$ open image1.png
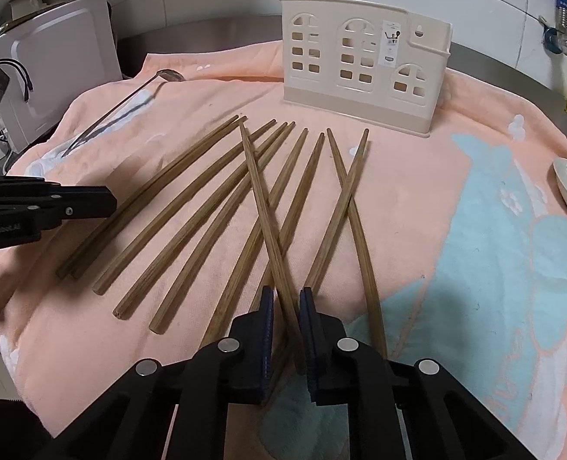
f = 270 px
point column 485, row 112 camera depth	11 inches
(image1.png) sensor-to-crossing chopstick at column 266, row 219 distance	7 inches
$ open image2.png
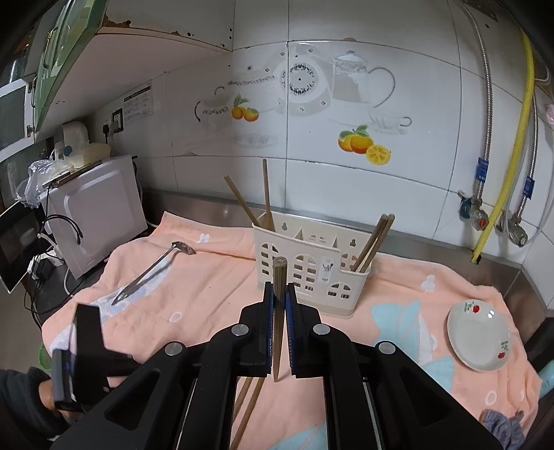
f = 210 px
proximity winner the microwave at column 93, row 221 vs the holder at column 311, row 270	the holder
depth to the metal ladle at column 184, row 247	19 inches
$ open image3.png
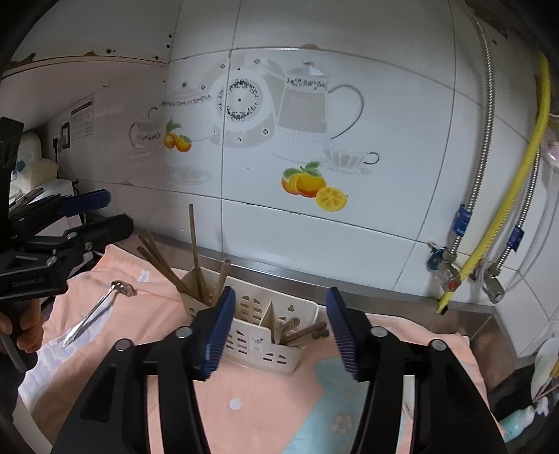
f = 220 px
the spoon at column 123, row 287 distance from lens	15 inches
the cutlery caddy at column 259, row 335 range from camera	10 inches
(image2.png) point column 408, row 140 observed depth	12 inches
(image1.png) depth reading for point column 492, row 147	11 inches
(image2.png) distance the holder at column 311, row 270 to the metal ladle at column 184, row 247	12 inches
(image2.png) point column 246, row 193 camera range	19 inches
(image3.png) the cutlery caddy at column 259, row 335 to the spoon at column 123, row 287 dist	14 inches
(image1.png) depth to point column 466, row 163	9 inches
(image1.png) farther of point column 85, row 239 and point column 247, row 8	point column 247, row 8
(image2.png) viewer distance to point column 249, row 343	3 inches
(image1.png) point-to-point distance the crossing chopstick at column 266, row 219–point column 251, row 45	14 inches
